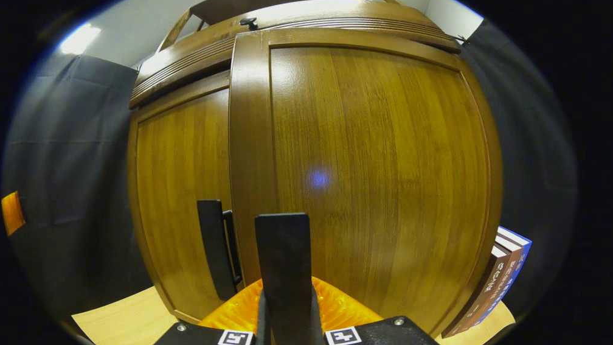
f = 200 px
### Estimate how far from the lens the spot at pixel (137,190) is. Use centimeters. Leave out the unit.
21.1

### Determine whether the spot at pixel (347,78) is located at a distance greater than 7 cm from the camera. (yes/no)
yes

### How far away from the viewer does the spot at pixel (422,120) sit? Use centimeters. Leave out the unit.
15.8

### How far back from the lens is the spot at pixel (266,64)? Use centimeters. Leave out the unit.
15.9

### Answer this for the image: the spot at pixel (315,165) closer to the camera than the spot at pixel (261,233)? (yes/no)
no

### Give the depth of the spot at pixel (374,117) relative to the camera. Use centimeters. Leave out the unit.
15.9

### Give me the direct distance from the spot at pixel (261,233) to the spot at pixel (315,165). Use centimeters. Leave out the unit.
8.5

